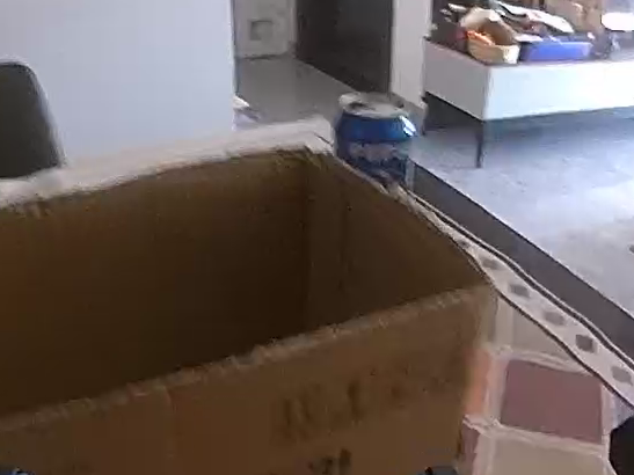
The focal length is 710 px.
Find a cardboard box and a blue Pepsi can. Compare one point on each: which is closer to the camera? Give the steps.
Cardboard box: pixel (215, 461), depth ≈ 22.9 cm
Blue Pepsi can: pixel (376, 132), depth ≈ 50.5 cm
Depths: 22.9 < 50.5
Closer to the camera: cardboard box
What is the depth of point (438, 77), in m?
2.433
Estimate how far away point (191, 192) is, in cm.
33.7
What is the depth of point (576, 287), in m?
0.492
